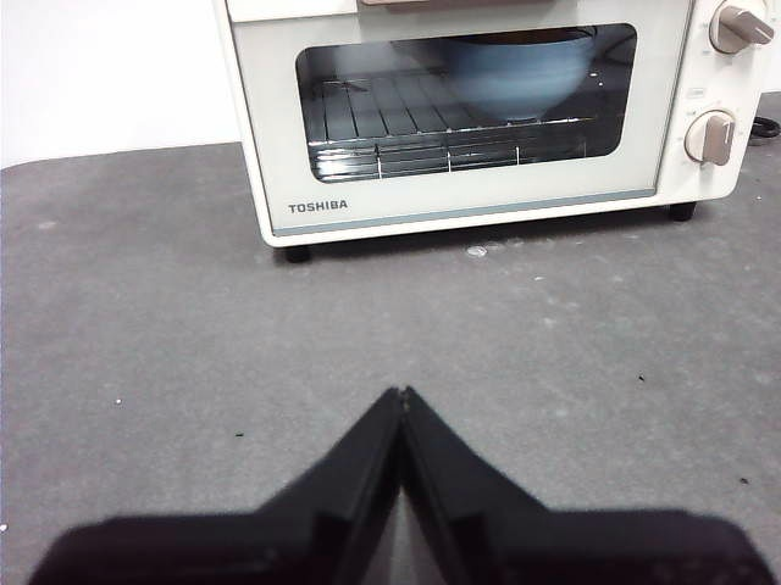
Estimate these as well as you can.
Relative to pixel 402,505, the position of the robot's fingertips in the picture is higher.
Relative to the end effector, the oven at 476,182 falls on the right.
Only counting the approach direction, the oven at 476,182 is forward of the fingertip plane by 29.5 cm.
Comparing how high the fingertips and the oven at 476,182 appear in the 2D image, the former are lower.
